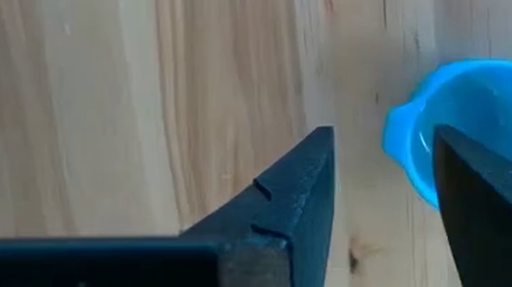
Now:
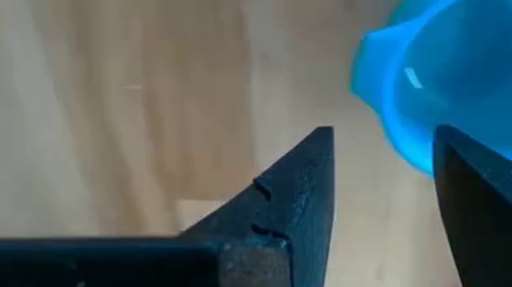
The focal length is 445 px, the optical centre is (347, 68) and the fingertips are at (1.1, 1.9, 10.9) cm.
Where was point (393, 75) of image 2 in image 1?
[410, 136]
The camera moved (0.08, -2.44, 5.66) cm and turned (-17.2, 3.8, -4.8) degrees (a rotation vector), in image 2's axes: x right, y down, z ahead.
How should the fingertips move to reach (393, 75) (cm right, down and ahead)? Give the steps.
Same point in image 1: (410, 136)
Lens distortion: small
Without the rotation = (410, 136) rotated by (17.2, -3.8, 4.8) degrees = (380, 5)
Parallax in y = 5 − 75 = -70 px
Pixels from centre = 5 − 68 = -63 px
Depth = (focal length × move down − pixels from centre × move ahead) ÷ parallax = (445 × (-2.44) − (-63) × 5.66) ÷ (-70) = (-1085.8 − (-356.58)) ÷ (-70) = -729.22 ÷ (-70) = 10.4 cm
Right of the camera = (x − centre x) × depth ÷ focal length = (393 − 347) × 10.4 ÷ 445 = 1.1 cm
Down from the camera = (y − centre y) × depth ÷ focal length = (75 − 68) × 10.4 ÷ 445 = 0.2 cm
Offset = (right, down, depth) − fingertips = (1.1, 0.2, 10.4) − (1.1, 1.9, 10.9) = (0.0, -1.7, -0.5) cm
Between the fingers? maybe
